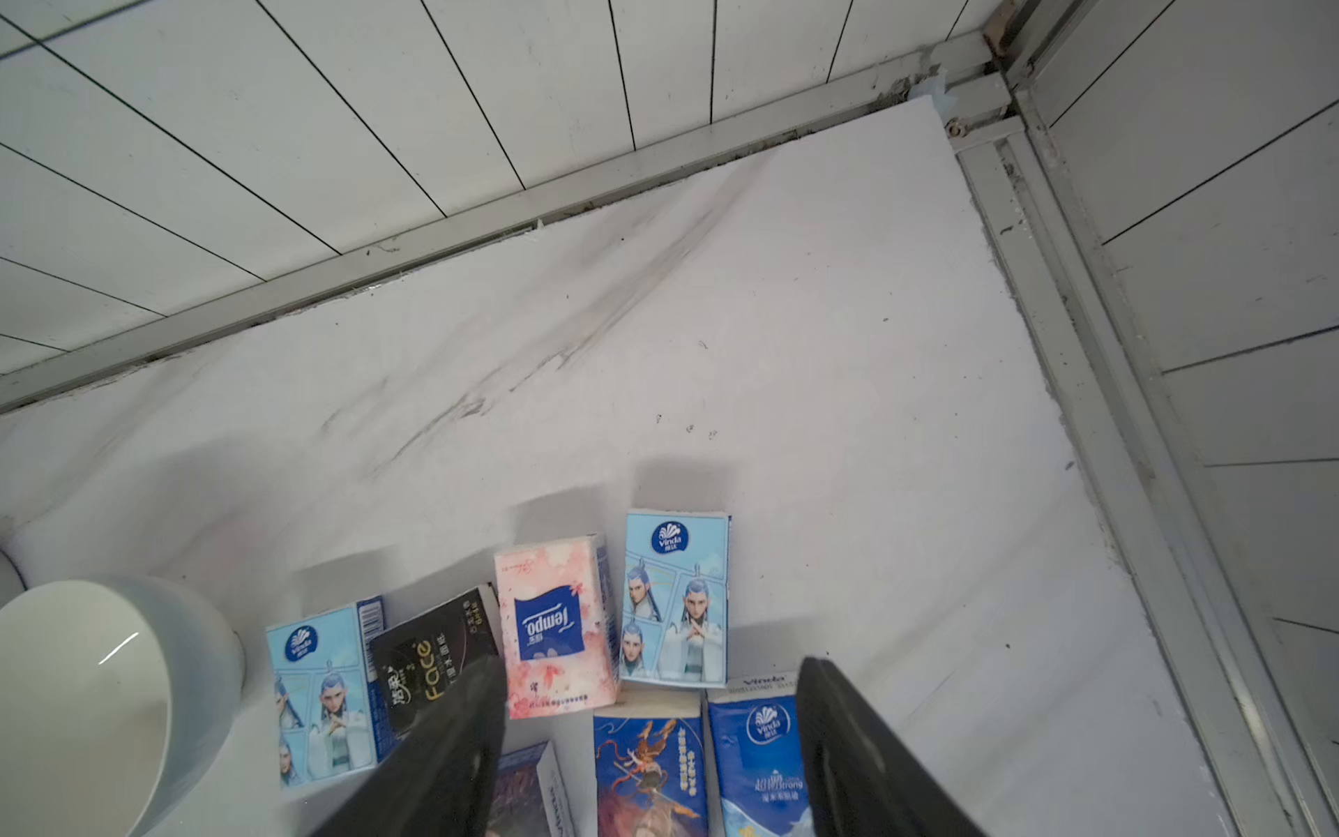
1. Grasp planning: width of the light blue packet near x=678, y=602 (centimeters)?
Around 4.9 centimeters
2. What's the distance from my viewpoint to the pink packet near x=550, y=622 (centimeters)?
Around 22.5 centimeters
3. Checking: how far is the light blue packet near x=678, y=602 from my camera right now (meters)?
Around 0.220 meters
